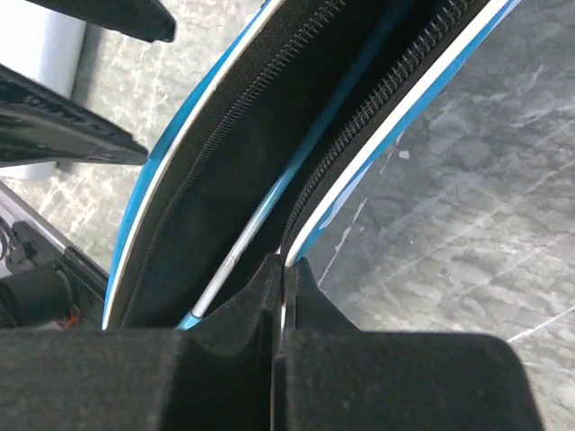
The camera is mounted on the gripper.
Input: Is the spot at (423, 326) more in the foreground than the spot at (24, 21)?
Output: yep
Input: So how far away from us is the spot at (574, 192) in this picture? Tell me briefly.
Output: Around 22.1 cm.
Input: Work out how far the spot at (505, 105) is from the camera's viewpoint. Answer in a sentence.
Output: The camera is 23.1 cm from the spot at (505, 105).
Input: Determine the additional camera distance of the spot at (80, 294) over the spot at (131, 347). Tell me briefly.
Output: 40.0 cm.
